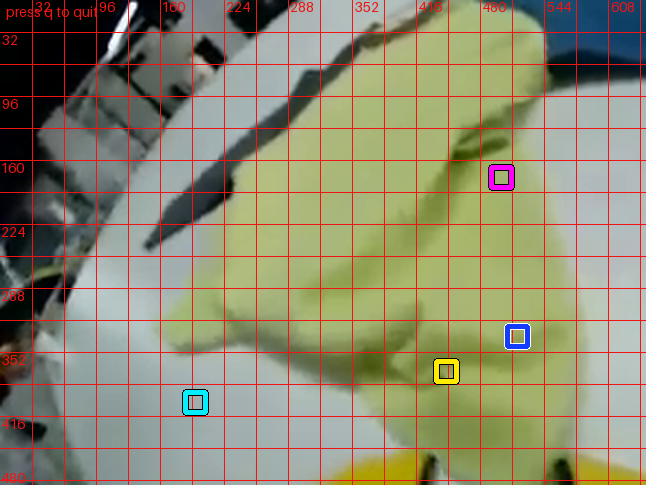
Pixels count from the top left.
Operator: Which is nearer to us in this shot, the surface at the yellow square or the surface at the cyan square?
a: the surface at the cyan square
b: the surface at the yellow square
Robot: b
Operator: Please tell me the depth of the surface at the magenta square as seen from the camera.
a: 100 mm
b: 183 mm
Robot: b
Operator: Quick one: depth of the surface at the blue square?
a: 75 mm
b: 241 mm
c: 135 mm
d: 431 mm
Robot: c
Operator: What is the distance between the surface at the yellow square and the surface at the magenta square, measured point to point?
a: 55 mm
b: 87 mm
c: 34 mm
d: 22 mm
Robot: b
